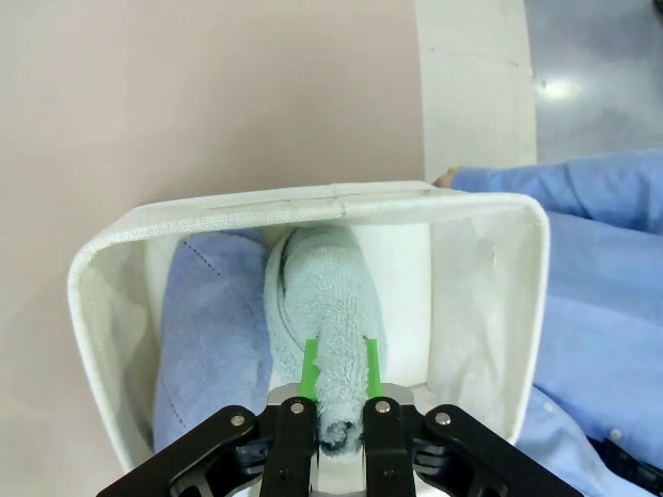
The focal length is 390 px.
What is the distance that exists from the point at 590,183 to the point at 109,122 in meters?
0.481

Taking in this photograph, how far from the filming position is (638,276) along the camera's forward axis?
0.272 metres

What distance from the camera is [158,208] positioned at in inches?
9.78

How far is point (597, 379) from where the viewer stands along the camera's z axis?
0.918 ft

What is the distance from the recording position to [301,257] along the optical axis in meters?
0.182

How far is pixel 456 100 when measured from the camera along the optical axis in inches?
50.53

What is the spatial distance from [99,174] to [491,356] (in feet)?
1.157

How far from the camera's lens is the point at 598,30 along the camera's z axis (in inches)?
58.08

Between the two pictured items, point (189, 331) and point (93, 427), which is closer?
point (189, 331)

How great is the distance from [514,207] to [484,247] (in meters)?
0.072

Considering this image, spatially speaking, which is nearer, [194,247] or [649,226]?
[194,247]

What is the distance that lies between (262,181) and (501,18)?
150.5 centimetres

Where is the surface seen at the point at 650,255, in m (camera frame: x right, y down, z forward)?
(0.290, 0.004, 0.268)

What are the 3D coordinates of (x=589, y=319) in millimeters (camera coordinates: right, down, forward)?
(239, 64, 299)

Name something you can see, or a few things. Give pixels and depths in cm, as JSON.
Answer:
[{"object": "lavender-blue cone towel", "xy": [205, 324], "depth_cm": 23.6}, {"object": "sleeve", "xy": [588, 192], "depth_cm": 37.2}]

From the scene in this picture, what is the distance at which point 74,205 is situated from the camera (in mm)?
264

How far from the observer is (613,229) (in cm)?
32.4
